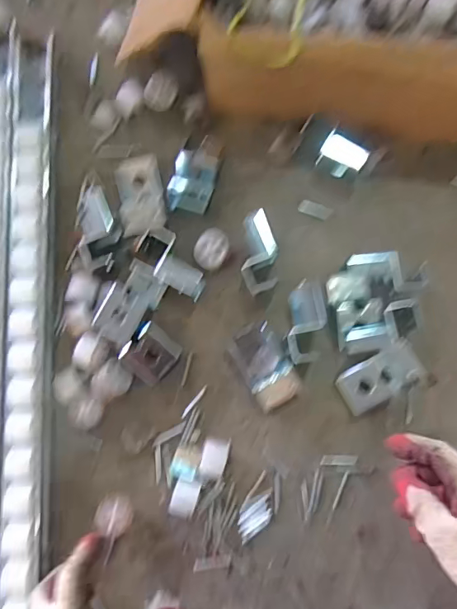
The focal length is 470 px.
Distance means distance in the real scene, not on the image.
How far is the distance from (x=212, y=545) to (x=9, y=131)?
0.509m

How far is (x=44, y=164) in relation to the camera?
1.733ft

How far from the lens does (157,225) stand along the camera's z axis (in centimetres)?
50.8

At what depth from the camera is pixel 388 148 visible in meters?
0.536

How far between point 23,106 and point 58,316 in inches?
9.79

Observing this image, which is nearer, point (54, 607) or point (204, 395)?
point (54, 607)

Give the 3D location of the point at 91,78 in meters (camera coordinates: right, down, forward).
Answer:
(-0.169, -0.278, 0.574)

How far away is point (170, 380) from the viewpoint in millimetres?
519

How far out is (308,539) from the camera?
490 mm

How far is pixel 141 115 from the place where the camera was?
563 millimetres

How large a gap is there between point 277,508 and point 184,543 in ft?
0.346

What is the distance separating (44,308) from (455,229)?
47.5 centimetres

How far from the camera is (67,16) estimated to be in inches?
23.42

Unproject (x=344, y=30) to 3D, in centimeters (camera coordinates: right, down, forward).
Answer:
(12.0, -28.4, 48.3)

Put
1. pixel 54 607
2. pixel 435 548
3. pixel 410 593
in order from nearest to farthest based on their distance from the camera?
pixel 435 548 → pixel 54 607 → pixel 410 593

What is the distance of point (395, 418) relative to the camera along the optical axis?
0.505 metres

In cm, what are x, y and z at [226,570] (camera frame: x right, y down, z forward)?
(-0.2, 27.9, 48.8)

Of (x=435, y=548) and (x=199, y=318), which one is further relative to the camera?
(x=199, y=318)

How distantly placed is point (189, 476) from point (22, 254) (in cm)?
29.9

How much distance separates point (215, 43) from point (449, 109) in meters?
0.251

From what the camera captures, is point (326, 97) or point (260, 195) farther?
point (260, 195)

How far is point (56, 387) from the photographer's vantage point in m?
0.510

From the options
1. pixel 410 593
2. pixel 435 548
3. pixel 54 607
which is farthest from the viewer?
pixel 410 593
